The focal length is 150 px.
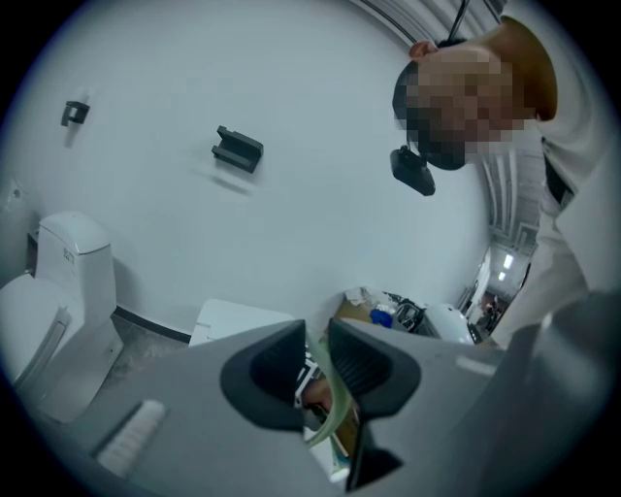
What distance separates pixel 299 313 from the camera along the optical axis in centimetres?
80.4

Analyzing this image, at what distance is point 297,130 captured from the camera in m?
0.51

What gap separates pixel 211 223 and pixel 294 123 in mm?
543

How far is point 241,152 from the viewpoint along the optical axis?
1.537ft

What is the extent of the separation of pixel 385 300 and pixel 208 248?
0.99m

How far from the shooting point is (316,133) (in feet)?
1.75

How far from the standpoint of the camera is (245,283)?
2.158ft

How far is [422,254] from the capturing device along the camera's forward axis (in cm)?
97.4

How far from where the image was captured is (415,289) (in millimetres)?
1099

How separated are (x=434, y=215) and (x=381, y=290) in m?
0.69

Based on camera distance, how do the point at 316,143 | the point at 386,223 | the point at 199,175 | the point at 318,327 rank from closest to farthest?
the point at 199,175 → the point at 316,143 → the point at 386,223 → the point at 318,327

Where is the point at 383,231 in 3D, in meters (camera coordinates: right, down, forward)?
(0.415, -0.096, 0.789)

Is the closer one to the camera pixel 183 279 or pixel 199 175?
pixel 199 175

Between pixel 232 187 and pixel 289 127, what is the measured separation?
1.122 ft

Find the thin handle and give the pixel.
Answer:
(340, 396)

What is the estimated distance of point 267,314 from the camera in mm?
595

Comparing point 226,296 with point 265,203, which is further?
point 226,296

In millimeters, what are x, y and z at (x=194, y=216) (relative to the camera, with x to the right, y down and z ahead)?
(-482, -129, 501)
